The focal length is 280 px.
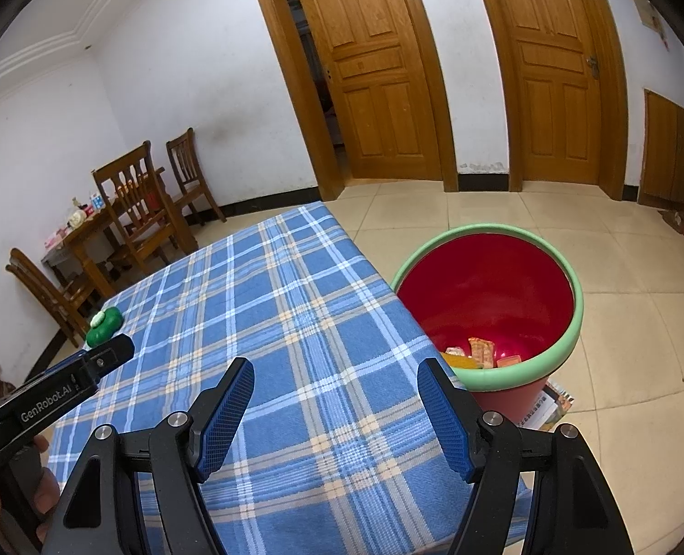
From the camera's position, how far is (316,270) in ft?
1.147

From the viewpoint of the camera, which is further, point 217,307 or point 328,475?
point 217,307

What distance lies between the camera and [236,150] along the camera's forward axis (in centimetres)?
196.1

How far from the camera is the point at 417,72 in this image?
142.6 cm

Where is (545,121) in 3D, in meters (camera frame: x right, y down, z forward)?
(1.387, -1.086, 1.329)

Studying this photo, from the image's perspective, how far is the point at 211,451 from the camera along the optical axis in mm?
62

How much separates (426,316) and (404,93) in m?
1.790

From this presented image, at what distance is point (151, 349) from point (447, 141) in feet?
5.847

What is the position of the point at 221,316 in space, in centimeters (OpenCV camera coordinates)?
(-15.0, 4.8, 32.7)

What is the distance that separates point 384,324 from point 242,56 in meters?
2.106

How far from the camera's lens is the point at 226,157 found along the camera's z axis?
2.020 metres

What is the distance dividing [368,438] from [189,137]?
8.228 feet

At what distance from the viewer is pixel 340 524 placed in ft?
0.405

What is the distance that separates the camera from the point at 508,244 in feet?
1.124

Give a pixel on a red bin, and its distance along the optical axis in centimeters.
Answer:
(486, 295), 41.6 centimeters

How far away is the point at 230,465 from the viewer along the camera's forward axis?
0.563 feet

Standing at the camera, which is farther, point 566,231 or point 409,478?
point 566,231

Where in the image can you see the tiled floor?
(618, 332)

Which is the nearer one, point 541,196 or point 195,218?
point 541,196
